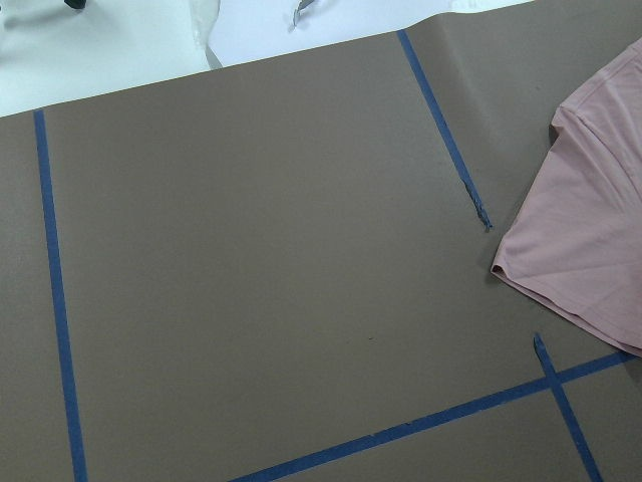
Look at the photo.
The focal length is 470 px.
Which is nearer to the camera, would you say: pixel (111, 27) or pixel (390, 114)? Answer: pixel (390, 114)
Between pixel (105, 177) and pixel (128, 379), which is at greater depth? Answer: pixel (105, 177)
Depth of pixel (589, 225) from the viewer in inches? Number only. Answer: 18.1
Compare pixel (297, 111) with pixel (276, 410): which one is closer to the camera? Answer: pixel (276, 410)
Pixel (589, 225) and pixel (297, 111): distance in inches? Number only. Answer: 12.4
